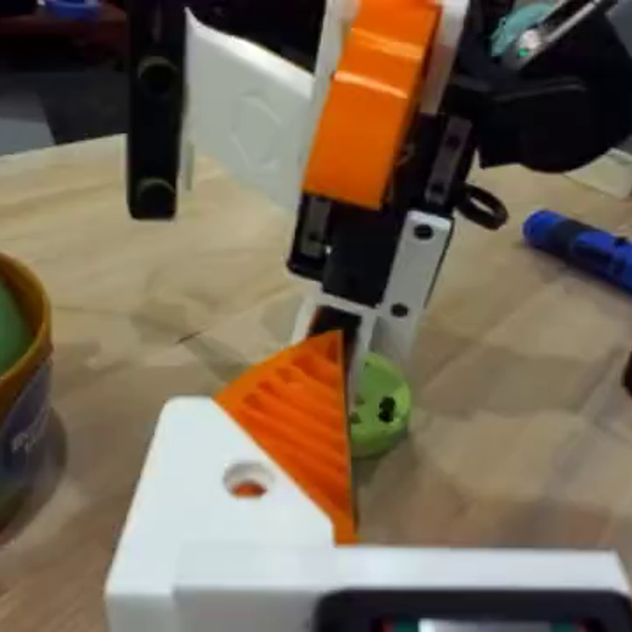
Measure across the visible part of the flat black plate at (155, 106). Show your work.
Real span ~ 2.1 cm
Edge pixels: (129, 110), (185, 110)
Span in pixels = 185 - 129 = 56 px
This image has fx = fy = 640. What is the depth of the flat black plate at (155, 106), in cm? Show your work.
Depth = focal length * real span / span in pixels = 640 * 2.1 / 56 = 24.0 cm
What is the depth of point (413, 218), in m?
0.237
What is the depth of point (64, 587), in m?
0.277
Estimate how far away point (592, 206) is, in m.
0.762
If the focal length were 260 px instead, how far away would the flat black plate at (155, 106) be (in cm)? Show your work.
Depth = focal length * real span / span in pixels = 260 * 2.1 / 56 = 9.8 cm
